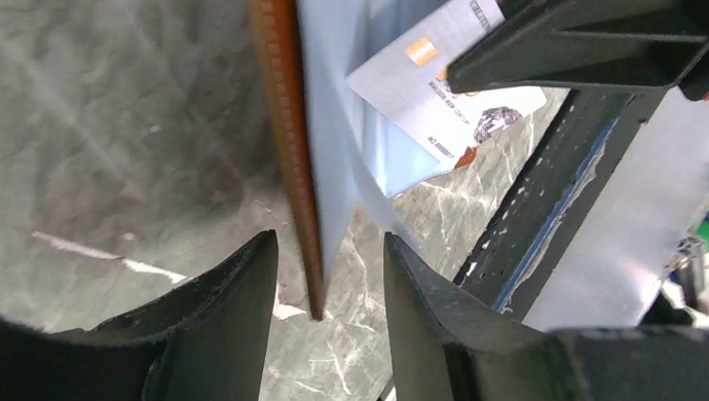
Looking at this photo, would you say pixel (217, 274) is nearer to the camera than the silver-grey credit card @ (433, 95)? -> yes
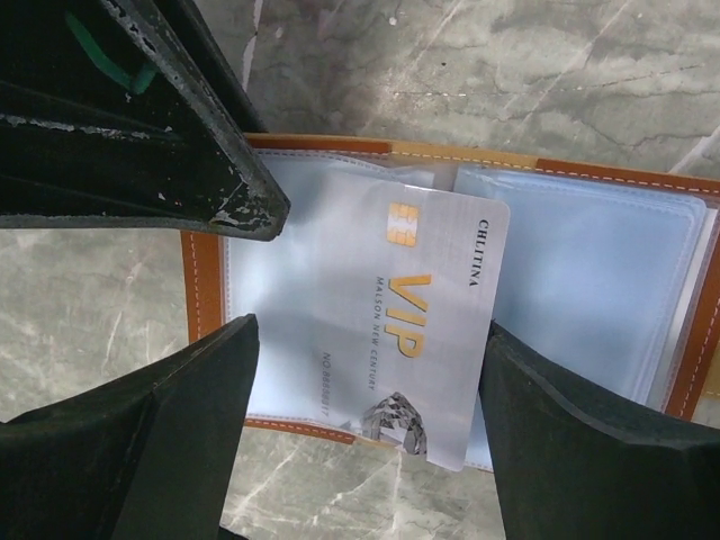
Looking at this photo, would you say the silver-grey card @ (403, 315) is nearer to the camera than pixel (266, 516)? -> yes
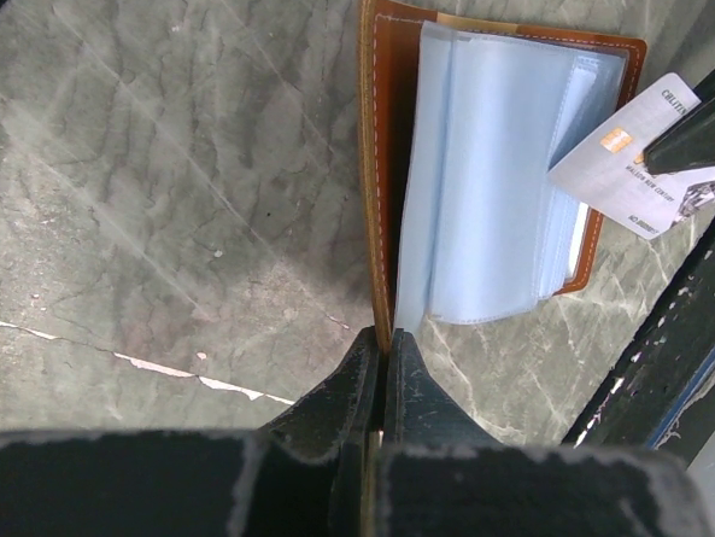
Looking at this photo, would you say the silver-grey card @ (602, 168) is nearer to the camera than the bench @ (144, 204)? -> no
